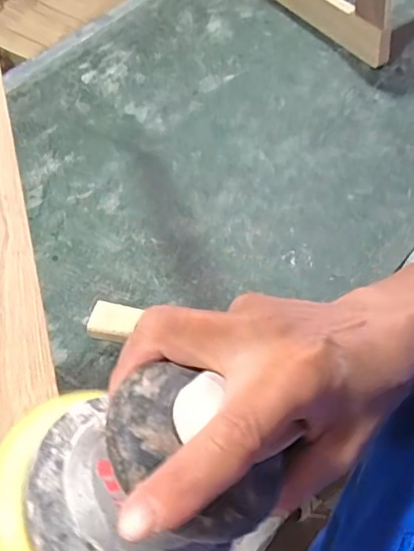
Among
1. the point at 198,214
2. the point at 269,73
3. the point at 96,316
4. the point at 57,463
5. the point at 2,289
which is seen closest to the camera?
the point at 57,463

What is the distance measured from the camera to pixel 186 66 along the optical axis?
107.3cm

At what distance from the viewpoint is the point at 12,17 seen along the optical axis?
1701mm

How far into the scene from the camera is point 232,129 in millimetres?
972

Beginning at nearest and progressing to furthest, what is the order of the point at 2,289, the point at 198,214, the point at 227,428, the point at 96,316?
the point at 227,428, the point at 2,289, the point at 96,316, the point at 198,214

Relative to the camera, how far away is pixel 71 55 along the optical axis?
1.08 metres

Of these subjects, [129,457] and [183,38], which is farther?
[183,38]

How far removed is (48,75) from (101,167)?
0.26 meters

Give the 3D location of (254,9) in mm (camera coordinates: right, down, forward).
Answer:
(93, -536, 1165)

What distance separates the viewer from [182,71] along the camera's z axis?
3.493 ft

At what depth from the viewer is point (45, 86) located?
101.3 centimetres

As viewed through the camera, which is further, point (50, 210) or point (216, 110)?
point (216, 110)

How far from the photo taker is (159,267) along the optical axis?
75.8 centimetres

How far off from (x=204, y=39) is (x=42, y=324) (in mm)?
970

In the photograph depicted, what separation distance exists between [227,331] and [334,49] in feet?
3.39

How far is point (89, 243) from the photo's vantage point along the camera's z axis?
794 mm

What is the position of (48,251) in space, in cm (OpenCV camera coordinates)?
(-24.5, -3.2, 79.2)

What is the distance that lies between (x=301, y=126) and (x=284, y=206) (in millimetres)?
195

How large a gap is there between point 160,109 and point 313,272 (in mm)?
454

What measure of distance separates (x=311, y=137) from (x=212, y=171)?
194 millimetres

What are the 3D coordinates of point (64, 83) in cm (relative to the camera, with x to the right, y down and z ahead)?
(-27.2, -35.1, 102.0)

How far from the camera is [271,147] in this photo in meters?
0.95

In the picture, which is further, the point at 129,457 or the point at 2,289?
the point at 2,289
